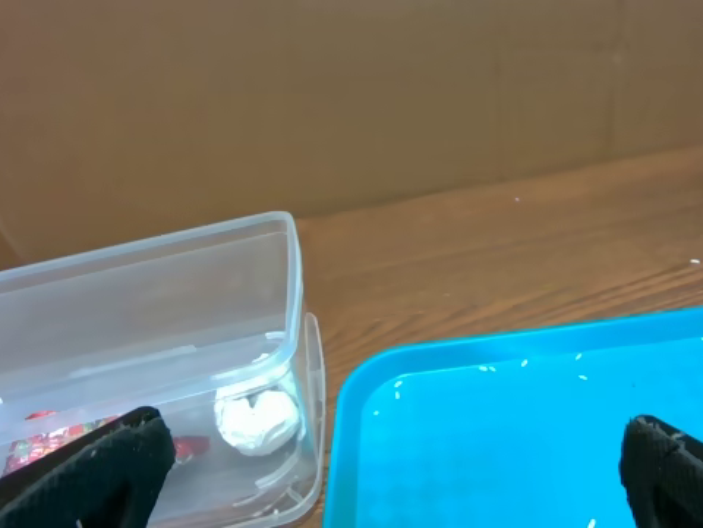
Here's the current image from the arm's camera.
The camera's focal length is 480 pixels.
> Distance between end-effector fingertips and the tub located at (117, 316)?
about 0.364 m
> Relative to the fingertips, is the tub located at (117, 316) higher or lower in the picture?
higher
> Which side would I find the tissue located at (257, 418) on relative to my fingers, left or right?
left
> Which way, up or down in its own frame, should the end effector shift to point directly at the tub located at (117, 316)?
down
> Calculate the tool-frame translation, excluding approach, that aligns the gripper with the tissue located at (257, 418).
left by 0.084 m, then down by 0.136 m
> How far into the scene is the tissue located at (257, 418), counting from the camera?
about 0.285 m
